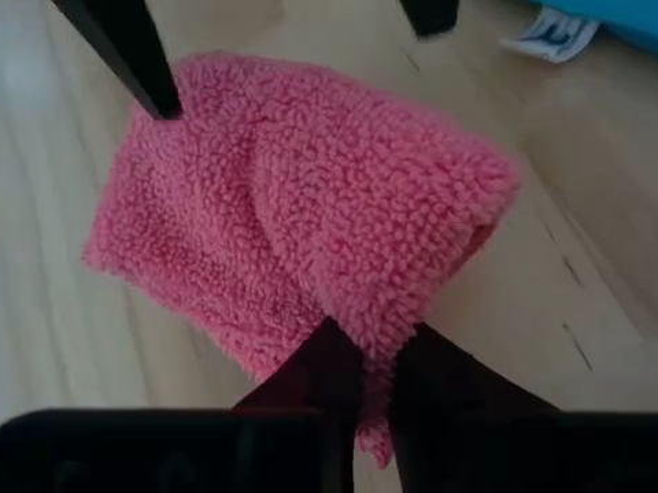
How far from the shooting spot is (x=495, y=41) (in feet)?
0.527

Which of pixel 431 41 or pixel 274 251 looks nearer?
pixel 274 251

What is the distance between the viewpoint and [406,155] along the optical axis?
8.8 centimetres

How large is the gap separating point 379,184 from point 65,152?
0.194 m

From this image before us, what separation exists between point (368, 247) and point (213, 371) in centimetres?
10.2

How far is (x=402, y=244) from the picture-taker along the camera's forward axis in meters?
0.084

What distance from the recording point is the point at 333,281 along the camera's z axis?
89 millimetres

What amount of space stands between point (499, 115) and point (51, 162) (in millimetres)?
208

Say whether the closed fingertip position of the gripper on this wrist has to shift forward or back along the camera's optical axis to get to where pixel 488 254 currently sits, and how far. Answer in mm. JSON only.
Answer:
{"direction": "forward", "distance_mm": 34}

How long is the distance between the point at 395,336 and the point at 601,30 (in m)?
0.138

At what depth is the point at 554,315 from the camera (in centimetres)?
13.2

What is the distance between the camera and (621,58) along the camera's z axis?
0.476ft

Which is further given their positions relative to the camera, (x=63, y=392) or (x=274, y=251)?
(x=63, y=392)

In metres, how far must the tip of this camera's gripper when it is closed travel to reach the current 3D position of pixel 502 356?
0.050

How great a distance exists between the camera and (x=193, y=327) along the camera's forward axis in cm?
17.1

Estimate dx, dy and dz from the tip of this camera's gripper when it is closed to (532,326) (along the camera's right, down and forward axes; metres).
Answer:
(0.050, 0.004, 0.024)

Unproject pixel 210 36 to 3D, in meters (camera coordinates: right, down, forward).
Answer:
(-0.055, -0.098, 0.207)

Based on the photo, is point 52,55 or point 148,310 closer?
point 148,310

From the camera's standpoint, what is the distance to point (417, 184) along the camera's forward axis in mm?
85

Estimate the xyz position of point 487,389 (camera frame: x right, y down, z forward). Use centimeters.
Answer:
(2.3, 2.1, 6.4)

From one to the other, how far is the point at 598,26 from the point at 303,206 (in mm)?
123

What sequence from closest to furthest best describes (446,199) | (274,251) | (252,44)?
(446,199)
(274,251)
(252,44)

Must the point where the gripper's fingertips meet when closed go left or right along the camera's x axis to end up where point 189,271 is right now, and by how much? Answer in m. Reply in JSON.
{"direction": "left", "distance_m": 0.049}

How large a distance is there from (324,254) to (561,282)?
84 millimetres

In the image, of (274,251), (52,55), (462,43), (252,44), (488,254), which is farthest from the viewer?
(52,55)

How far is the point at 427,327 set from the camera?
3.44 inches

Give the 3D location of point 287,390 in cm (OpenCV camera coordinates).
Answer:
(-0.6, 2.1, 6.3)
